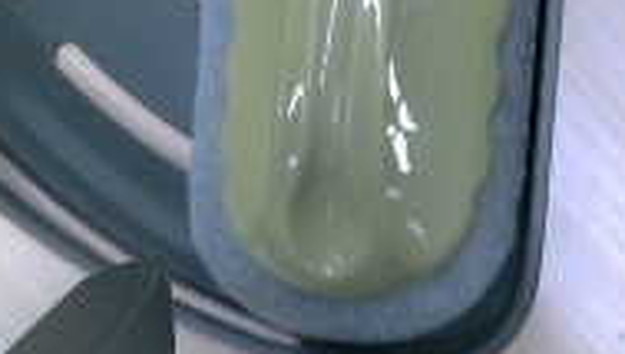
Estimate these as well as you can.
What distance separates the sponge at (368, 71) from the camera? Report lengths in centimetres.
Approx. 14.4 cm
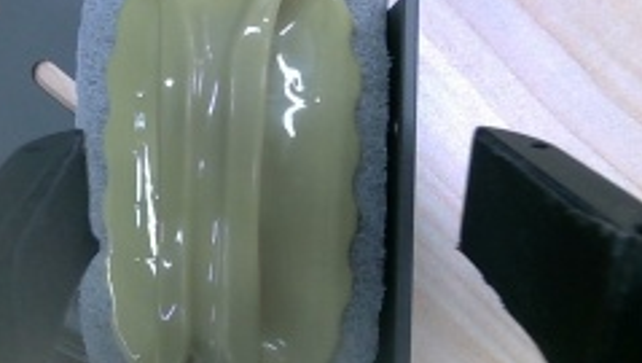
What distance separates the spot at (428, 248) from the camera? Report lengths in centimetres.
Approx. 17.9 cm
